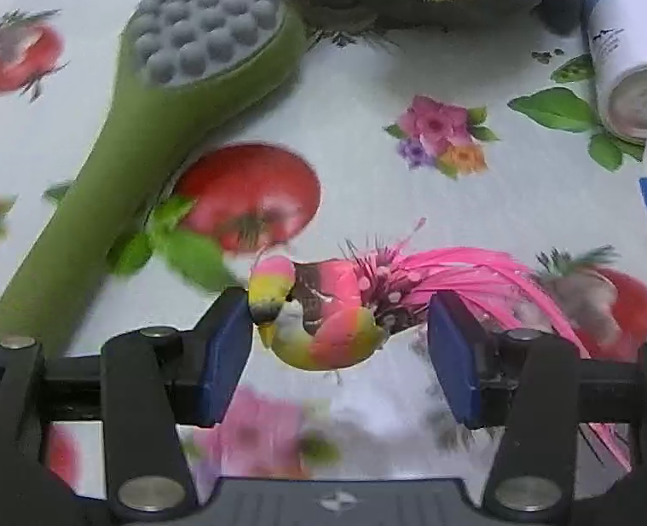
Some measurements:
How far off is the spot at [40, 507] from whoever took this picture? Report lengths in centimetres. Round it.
Somewhere near 6 cm.
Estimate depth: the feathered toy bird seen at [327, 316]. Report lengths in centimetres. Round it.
Its depth is about 15 cm.
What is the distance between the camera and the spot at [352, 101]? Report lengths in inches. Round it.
13 in.
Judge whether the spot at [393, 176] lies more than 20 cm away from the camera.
yes
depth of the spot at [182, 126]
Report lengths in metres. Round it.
About 0.29 m.
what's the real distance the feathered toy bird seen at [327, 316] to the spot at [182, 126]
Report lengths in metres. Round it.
That's roughly 0.17 m.
